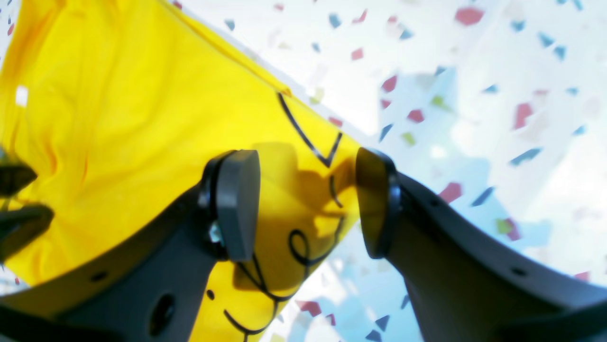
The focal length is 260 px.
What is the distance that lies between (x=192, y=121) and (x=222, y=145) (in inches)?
0.97

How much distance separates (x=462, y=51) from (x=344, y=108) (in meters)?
0.07

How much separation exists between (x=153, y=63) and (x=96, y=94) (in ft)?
0.14

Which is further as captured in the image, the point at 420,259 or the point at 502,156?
the point at 502,156

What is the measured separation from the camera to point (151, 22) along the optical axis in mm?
164

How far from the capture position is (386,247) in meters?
0.09

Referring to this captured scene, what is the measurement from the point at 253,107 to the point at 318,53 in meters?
0.05

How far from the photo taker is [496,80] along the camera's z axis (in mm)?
130

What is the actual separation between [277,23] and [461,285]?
0.17m

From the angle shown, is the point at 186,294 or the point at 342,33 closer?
the point at 186,294

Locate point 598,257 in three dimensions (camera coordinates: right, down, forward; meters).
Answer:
(0.132, 0.039, 0.114)

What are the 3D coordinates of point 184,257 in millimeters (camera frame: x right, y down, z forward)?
(-34, 24, 74)

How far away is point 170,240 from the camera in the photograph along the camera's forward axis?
2.62 inches

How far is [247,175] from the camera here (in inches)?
3.67

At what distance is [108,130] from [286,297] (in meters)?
0.15

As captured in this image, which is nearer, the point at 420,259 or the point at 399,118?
the point at 420,259

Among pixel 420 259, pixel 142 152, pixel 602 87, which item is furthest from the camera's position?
pixel 142 152

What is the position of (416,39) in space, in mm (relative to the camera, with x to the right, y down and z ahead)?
(61, -72, 141)

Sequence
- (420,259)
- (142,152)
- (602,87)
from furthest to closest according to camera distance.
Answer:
(142,152) → (602,87) → (420,259)

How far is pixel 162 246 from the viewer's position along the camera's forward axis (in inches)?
2.51

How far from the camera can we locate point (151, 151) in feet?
0.54

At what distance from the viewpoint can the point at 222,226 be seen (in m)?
0.08

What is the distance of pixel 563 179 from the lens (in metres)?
0.12
